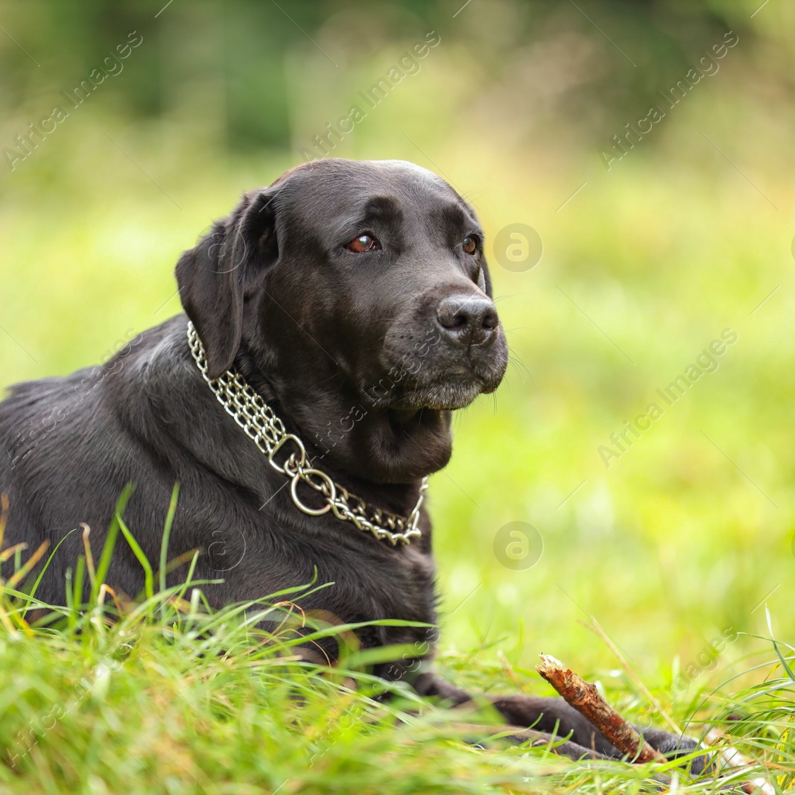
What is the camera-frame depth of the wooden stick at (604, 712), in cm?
233.2
